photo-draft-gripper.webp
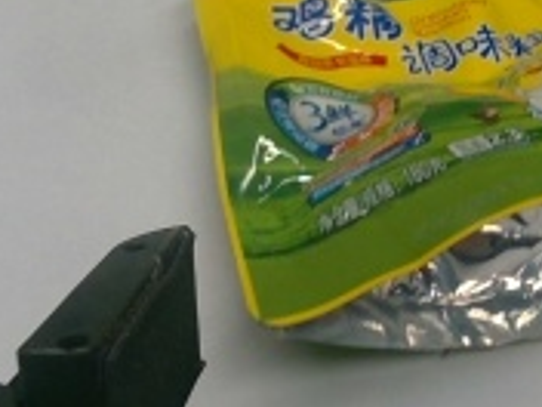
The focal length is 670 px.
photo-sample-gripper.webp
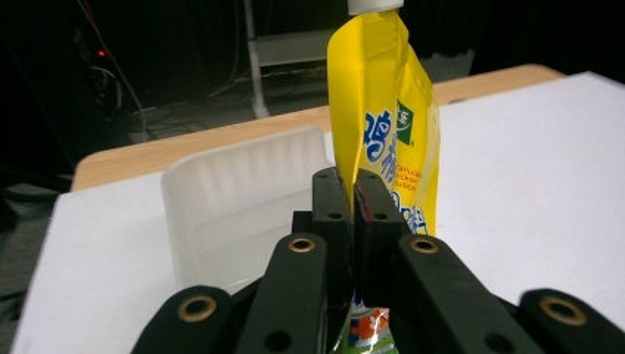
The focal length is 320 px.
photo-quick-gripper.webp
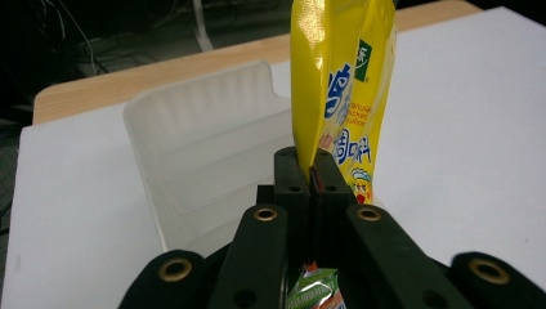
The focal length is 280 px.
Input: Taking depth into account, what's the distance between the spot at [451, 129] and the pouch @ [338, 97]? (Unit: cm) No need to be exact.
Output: 29
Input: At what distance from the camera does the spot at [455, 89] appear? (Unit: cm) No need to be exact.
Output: 37
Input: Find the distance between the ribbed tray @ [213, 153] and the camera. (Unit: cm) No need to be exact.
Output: 25
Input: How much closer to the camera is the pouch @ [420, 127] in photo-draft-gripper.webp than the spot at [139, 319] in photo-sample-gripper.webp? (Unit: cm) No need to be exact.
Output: 6
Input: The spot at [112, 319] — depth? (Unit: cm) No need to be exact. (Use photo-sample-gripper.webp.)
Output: 23
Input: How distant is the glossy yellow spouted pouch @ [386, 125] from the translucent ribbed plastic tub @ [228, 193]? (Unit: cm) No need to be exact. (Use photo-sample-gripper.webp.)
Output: 17
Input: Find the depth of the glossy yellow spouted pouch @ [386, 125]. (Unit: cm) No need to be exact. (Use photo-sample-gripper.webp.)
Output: 12
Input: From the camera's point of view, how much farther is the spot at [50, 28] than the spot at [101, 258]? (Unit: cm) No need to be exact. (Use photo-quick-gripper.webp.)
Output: 119
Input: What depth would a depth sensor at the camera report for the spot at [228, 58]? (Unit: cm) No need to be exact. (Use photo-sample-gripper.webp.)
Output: 171
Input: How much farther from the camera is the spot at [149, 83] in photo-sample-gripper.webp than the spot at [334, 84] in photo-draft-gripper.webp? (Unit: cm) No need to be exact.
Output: 142
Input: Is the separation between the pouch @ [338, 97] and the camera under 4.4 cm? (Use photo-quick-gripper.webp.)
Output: no
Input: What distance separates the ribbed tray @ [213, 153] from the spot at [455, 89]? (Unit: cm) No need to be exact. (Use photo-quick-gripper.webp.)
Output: 33
